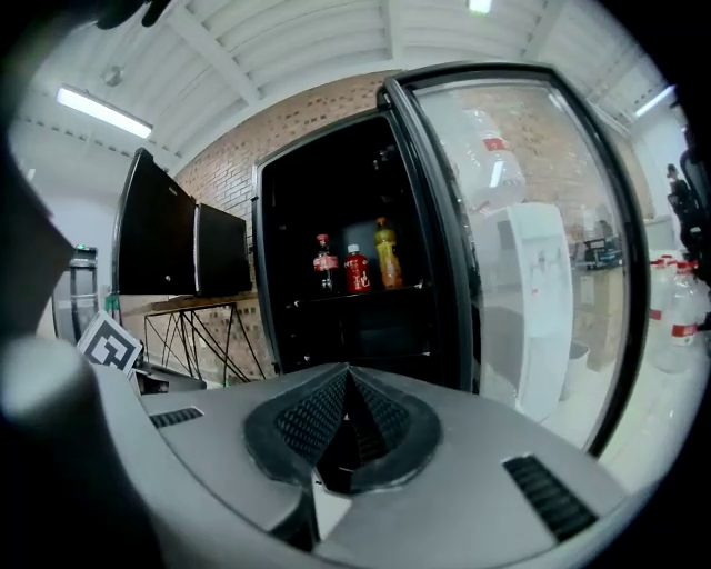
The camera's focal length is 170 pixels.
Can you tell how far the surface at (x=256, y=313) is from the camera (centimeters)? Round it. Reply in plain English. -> Looking through the camera, the surface at (x=256, y=313) is about 108 centimetres away.
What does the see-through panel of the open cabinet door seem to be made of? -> Clear glass or plastic
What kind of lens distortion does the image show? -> Strong fisheye distortion
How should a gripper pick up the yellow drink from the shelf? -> Grip it gently around the middle and lift it straight up so that it doesn't knock over its neighbours.
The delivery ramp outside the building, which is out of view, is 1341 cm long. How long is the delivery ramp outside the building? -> 1341 cm
